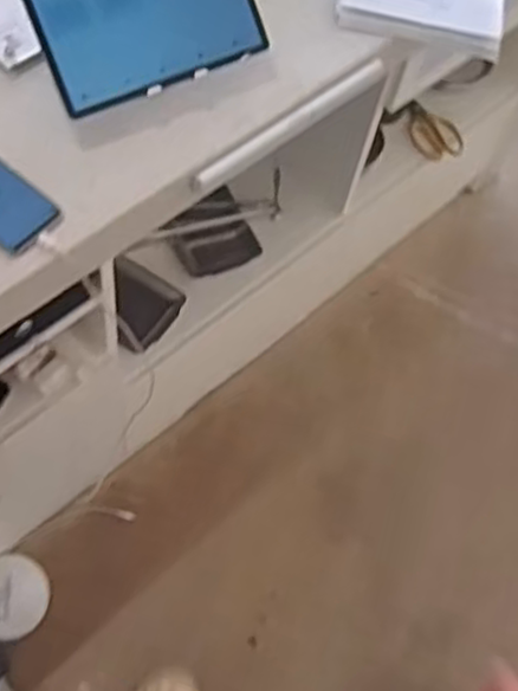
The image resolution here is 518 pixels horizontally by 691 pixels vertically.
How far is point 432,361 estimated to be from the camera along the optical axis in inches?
69.50

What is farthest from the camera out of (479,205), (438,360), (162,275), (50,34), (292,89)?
(479,205)

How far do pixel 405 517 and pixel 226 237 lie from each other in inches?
25.11

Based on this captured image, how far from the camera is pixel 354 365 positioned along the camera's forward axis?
68.77 inches

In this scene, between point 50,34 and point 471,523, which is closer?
point 50,34

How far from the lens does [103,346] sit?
3.773 ft

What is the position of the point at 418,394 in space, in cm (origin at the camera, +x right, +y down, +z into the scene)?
(31.7, 9.3, 174.5)

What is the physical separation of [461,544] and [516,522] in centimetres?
11.3

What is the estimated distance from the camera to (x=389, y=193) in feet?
5.594

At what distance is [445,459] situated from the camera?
66.60 inches

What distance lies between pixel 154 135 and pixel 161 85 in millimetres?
59

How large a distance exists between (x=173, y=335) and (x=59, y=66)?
576 mm

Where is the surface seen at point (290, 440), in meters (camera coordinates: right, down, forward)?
(0.057, 0.179, 1.659)

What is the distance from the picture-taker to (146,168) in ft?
2.945

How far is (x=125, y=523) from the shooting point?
5.034 feet

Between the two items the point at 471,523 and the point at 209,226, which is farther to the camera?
the point at 471,523

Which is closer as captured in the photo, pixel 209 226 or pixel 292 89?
pixel 292 89

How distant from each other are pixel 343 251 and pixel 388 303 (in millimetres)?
154

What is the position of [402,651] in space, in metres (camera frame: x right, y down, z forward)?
(0.243, 0.521, 1.539)

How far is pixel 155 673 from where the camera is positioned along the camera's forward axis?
1.424 meters

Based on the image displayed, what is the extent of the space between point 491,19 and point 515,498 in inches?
37.58

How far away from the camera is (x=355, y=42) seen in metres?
1.020

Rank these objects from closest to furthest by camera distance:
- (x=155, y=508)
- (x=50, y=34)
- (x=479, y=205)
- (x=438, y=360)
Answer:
(x=50, y=34) < (x=155, y=508) < (x=438, y=360) < (x=479, y=205)
